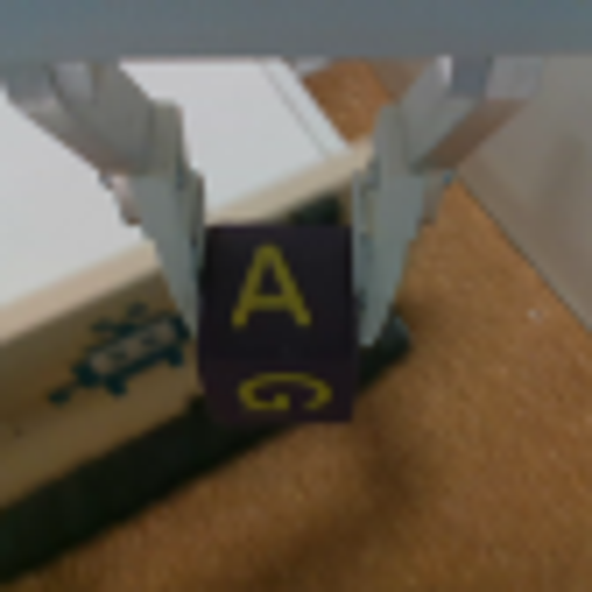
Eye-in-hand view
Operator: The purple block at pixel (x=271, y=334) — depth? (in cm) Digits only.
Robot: 16.7
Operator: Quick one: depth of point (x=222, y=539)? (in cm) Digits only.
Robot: 48.6
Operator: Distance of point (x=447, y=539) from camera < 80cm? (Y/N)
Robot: Y
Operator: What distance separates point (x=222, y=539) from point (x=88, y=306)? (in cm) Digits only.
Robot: 22.1
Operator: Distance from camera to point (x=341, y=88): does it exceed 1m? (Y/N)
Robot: N
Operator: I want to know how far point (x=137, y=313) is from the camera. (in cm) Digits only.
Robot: 35.9
